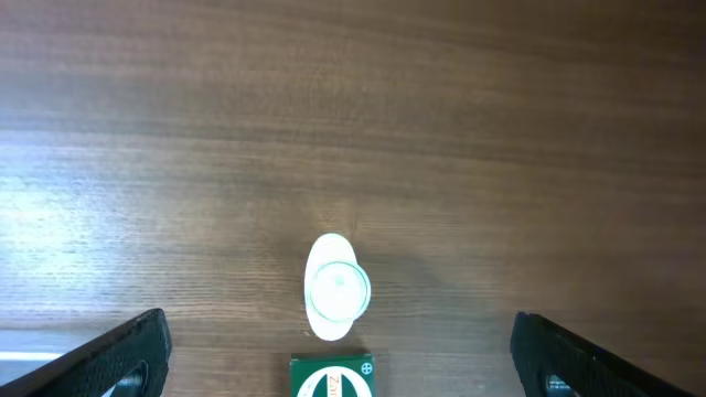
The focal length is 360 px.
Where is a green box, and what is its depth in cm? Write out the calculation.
Position in the image: (334, 376)
Edges: (290, 375), (373, 375)
Size in pixels = 373 - 290 = 83 px
True size ≈ 6.1 cm
Depth = focal length × true size / size in pixels = 360 × 6.1 / 83 = 26.5 cm
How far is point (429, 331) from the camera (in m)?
0.303
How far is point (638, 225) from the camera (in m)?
0.346
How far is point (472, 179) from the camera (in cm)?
33.5
